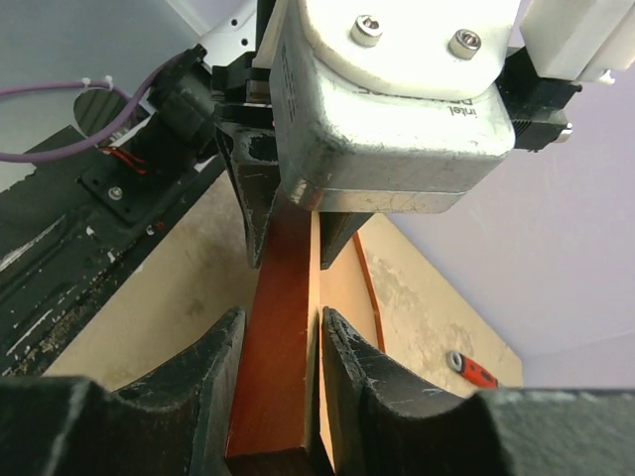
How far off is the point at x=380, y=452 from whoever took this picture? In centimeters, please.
6.5 centimetres.

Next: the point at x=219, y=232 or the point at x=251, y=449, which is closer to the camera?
The point at x=251, y=449.

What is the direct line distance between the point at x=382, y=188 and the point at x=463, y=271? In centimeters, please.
78.9 centimetres.

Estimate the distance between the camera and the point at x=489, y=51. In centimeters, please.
8.4 centimetres.

